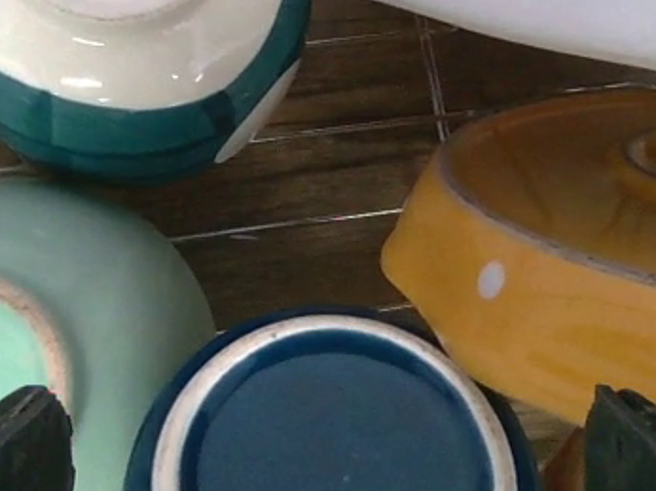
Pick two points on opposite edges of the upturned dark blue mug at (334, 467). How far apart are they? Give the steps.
True size ≈ 7.8 cm
Endpoints: (131, 467), (535, 467)
Apparent size = 535 - 131 = 404 px
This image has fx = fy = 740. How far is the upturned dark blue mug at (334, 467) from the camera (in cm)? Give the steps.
Distance from the camera = focal length * true size / apparent size = 740 * 7.8 / 404 = 14.3 cm
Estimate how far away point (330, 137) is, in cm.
27.3
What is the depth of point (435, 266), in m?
0.16
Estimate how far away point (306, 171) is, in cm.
26.8
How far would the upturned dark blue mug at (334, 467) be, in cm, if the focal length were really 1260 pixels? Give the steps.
Distance from the camera = focal length * true size / apparent size = 1260 * 7.8 / 404 = 24.3 cm
